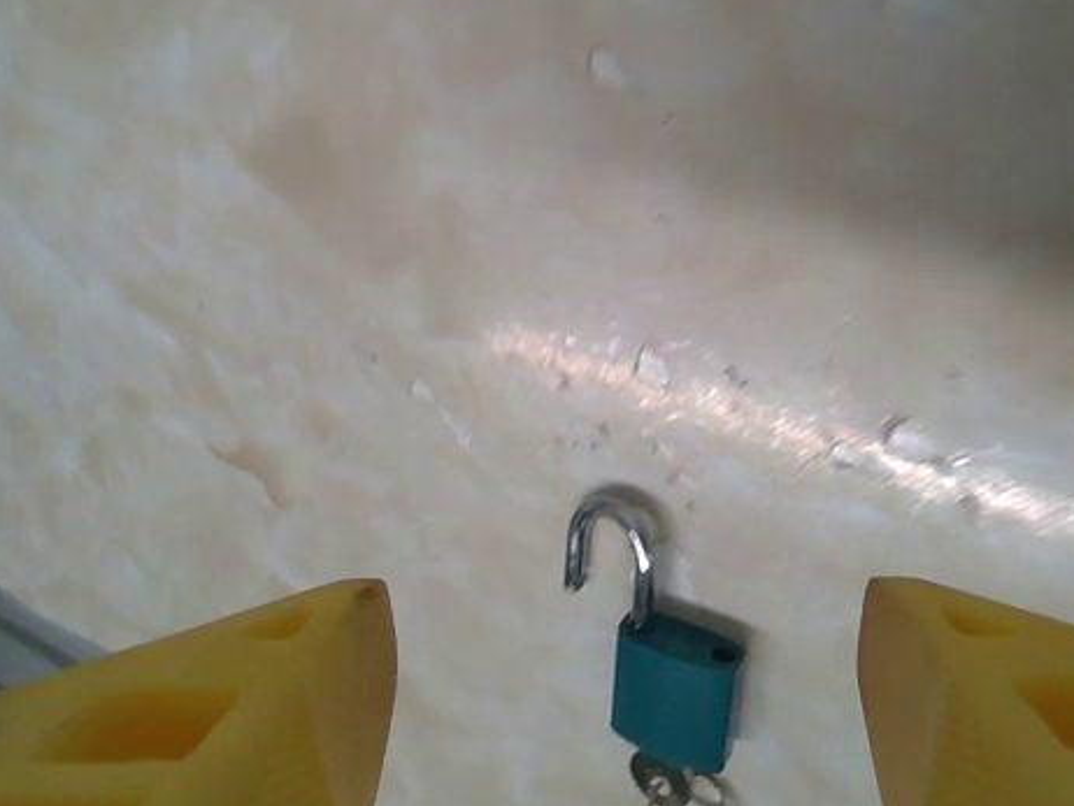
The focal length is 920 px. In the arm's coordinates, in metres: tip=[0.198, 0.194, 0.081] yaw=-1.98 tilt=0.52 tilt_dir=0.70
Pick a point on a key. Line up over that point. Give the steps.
Key: pixel (666, 788)
Going straight down, the gripper lands at: (816, 398)
Gap right in the picture: about -0.027 m
Gap up in the picture: about -0.088 m
Picture right, in the arm's axes = (cos(yaw), sin(yaw)) = (cos(-1.98), sin(-1.98)) = (-0.398, -0.917)
Picture up, in the arm's axes = (-sin(yaw), cos(yaw)) = (0.917, -0.398)
Move = gap right * picture right + gap up * picture up = -0.027 * (-0.398, -0.917) + (-0.088) * (0.917, -0.398) = (-0.070, 0.060) m
New position = tip + move = (0.198, 0.194) + (-0.070, 0.060) = (0.128, 0.254) m
Distance to move = sqrt((-0.070)^2 + 0.060^2) = 0.092 m
Already lined up (within 0.02 m)? 0.092 >= 0.02, so no
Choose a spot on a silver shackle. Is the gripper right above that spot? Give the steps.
Silver shackle: pixel (610, 540)
Going straight down, the gripper lands at: (816, 398)
Gap right in the picture: about -0.041 m
Gap up in the picture: about -0.036 m
Picture right, in the arm's axes = (cos(yaw), sin(yaw)) = (cos(-1.98), sin(-1.98)) = (-0.398, -0.917)
Picture up, in the arm's axes = (-sin(yaw), cos(yaw)) = (0.917, -0.398)
Move = gap right * picture right + gap up * picture up = -0.041 * (-0.398, -0.917) + (-0.036) * (0.917, -0.398) = (-0.017, 0.052) m
New position = tip + move = (0.198, 0.194) + (-0.017, 0.052) = (0.181, 0.246) m
Distance to move = sqrt((-0.017)^2 + 0.052^2) = 0.055 m
Lined up (within 0.02 m)? 0.055 >= 0.02, so no
